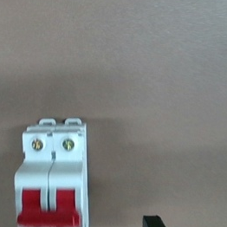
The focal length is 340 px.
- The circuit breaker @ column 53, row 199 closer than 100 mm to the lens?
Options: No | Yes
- No
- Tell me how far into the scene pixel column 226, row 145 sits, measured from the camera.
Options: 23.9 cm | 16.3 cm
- 23.9 cm
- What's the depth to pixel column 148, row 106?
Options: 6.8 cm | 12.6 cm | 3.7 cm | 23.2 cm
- 23.2 cm
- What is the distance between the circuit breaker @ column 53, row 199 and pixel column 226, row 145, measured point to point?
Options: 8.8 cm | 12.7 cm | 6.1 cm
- 12.7 cm
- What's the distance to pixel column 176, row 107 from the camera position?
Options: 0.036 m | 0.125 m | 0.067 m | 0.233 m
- 0.233 m
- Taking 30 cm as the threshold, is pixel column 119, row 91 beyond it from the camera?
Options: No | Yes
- No
